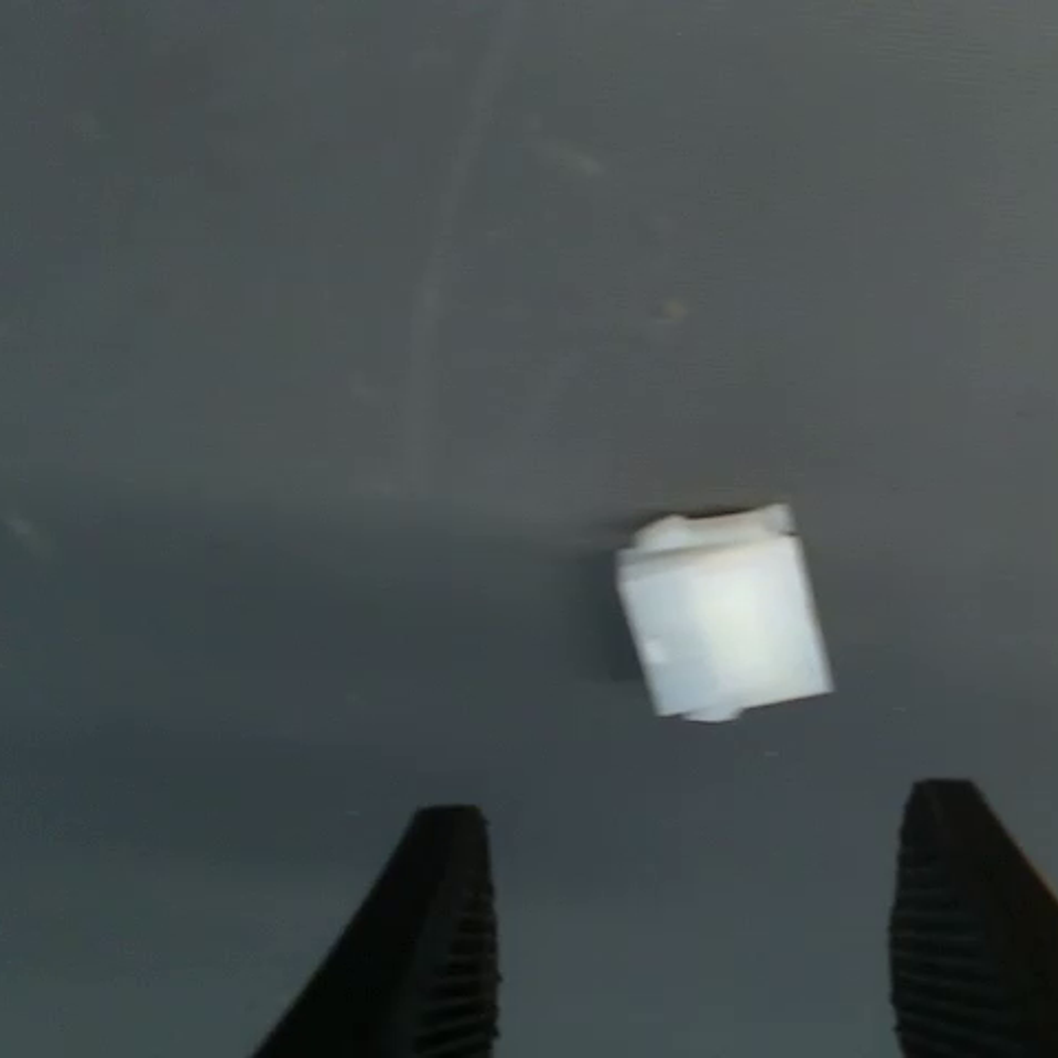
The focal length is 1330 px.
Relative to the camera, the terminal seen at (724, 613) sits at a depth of 18 centimeters.
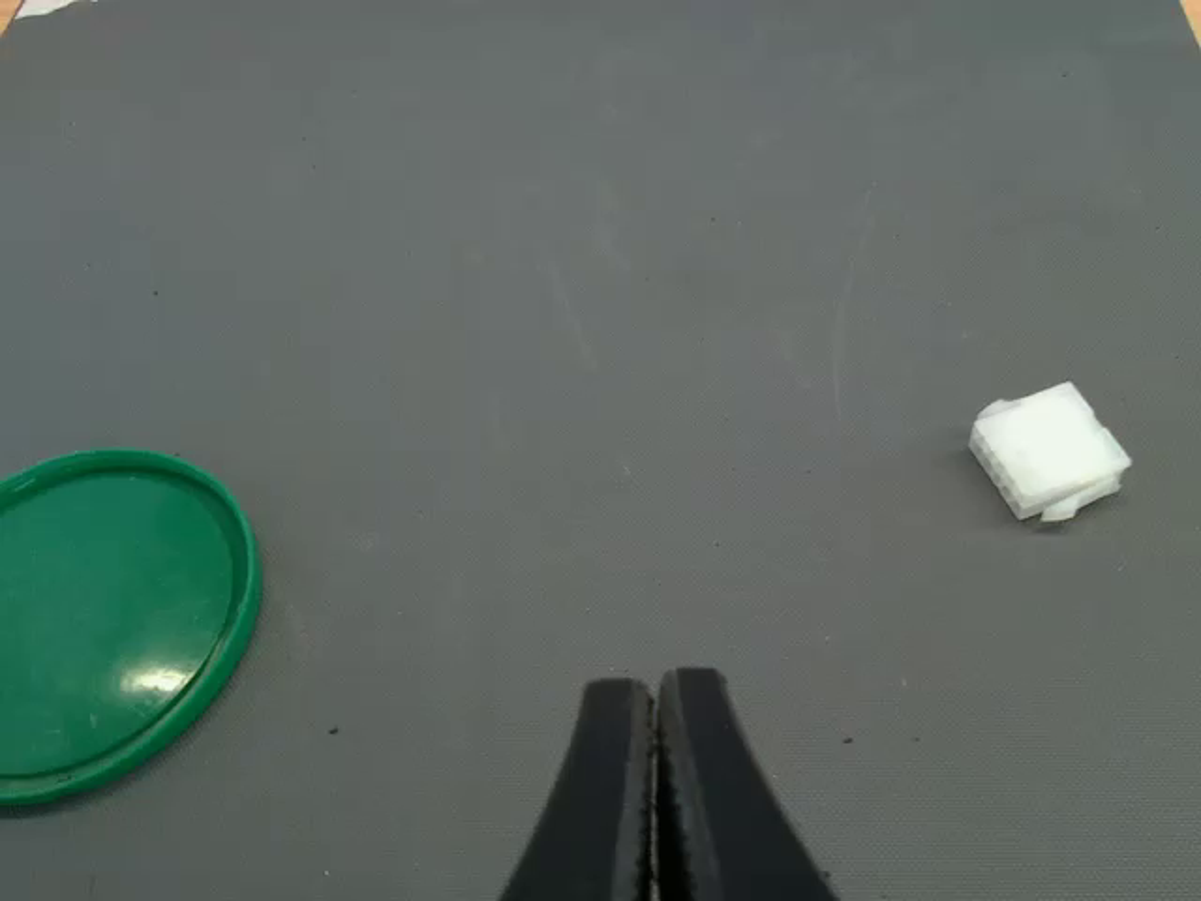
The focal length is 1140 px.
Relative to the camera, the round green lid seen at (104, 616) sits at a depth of 26 centimeters.
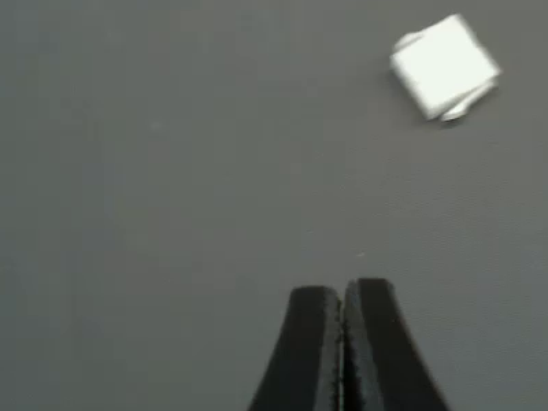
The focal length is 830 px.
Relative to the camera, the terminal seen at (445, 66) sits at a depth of 26 centimeters.
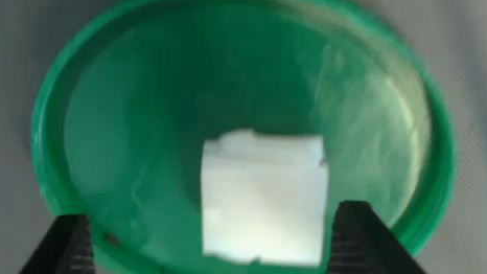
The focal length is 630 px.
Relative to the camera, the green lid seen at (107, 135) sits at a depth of 14 centimeters.
